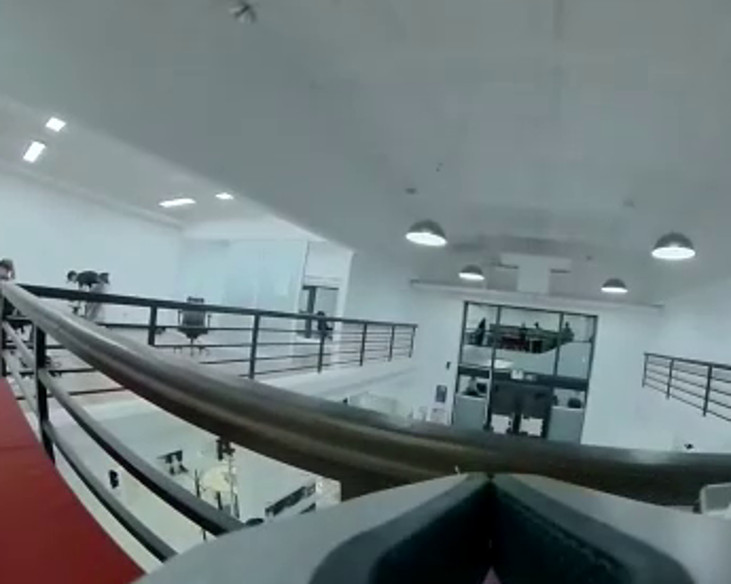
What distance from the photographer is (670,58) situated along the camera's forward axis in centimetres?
152.3

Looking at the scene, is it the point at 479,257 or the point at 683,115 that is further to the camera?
the point at 479,257

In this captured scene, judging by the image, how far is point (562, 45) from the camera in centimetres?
200.7

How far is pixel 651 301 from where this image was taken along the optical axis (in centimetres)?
509.2

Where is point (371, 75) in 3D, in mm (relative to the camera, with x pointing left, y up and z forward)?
(64, 2247, 3118)

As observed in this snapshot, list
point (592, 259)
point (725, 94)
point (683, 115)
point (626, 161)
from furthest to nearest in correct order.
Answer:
point (592, 259) → point (626, 161) → point (683, 115) → point (725, 94)

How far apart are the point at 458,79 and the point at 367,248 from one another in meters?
3.308

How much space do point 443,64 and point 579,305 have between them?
6022mm

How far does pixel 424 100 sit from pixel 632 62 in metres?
2.141

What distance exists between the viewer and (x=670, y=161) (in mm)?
2534

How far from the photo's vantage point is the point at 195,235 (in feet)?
24.339

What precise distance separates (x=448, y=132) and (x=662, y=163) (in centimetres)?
271.8

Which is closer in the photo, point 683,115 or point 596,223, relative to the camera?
point 683,115

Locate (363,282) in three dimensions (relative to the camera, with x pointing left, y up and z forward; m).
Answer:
(0.046, 0.179, 6.146)

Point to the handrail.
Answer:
(329, 439)

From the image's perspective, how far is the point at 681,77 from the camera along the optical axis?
5.290ft

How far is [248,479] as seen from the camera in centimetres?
369.4

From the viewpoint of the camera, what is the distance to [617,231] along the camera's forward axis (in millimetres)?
4358
